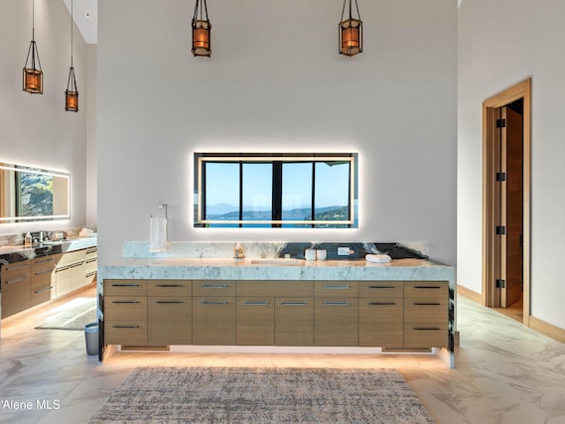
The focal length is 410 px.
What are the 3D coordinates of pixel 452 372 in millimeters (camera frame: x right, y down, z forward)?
(1422, 1348, 3439)

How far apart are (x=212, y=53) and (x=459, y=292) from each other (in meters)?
5.18

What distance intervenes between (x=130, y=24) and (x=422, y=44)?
2.96 metres

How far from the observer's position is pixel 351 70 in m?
4.13

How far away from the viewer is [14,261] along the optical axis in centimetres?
470

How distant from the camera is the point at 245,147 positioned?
4158 mm

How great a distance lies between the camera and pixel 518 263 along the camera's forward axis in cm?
580

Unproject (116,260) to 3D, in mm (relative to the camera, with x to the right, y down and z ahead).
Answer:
(-1632, 478, 3974)

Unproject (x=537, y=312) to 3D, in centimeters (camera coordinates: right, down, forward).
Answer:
(290, 114, 469)

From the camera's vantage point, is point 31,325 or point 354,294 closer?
point 354,294

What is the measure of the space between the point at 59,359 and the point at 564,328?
16.2 feet

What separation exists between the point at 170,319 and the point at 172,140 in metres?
1.78

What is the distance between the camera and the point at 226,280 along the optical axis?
11.9 feet

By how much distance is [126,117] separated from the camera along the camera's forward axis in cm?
413

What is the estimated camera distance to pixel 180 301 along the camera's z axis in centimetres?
360

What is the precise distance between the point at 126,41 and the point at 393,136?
2883mm

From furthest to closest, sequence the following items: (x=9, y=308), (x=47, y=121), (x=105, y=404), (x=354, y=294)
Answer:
(x=47, y=121) → (x=9, y=308) → (x=354, y=294) → (x=105, y=404)

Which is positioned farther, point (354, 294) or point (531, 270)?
point (531, 270)

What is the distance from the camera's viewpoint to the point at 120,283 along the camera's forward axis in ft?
11.8

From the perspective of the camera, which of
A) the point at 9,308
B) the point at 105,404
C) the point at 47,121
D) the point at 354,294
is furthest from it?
the point at 47,121

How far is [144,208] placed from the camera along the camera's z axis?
13.6 ft

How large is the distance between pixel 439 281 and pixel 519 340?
1.53m
